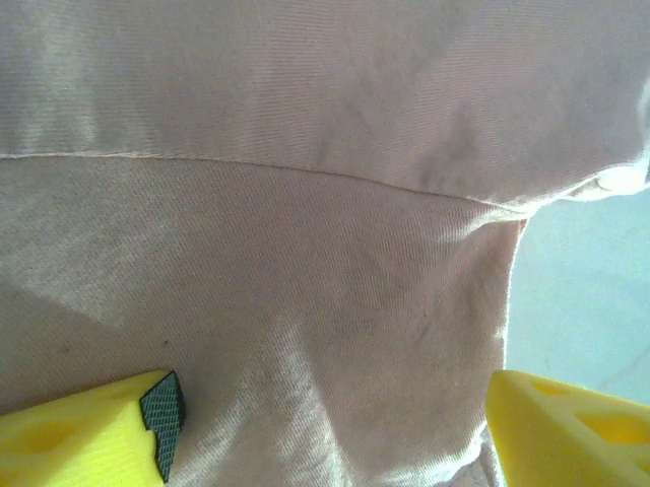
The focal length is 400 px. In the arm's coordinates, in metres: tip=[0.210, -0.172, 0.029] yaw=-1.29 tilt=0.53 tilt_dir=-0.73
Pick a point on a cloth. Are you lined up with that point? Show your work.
Cloth: at (335, 304)
Going straight down, the gripper lands at: (311, 369)
Offset right in the picture ≈ 0.007 m
Offset up in the picture ≈ 0.017 m
Picture right, in the arm's axes = (cos(yaw), sin(yaw)) = (cos(-1.29), sin(-1.29)) = (0.277, -0.961)
Picture up, in the arm's axes = (-sin(yaw), cos(yaw)) = (0.961, 0.277)
Move = offset right × picture right + offset up × picture up = 0.007 × (0.277, -0.961) + 0.017 × (0.961, 0.277) = (0.018, -0.002) m
Goal = tip + move = (0.210, -0.172) + (0.018, -0.002) = (0.228, -0.174) m
Distance to move = √(0.018² + (-0.002)²) = 0.018 m
Lined up (within 0.02 m)? 0.018 < 0.02, so yes
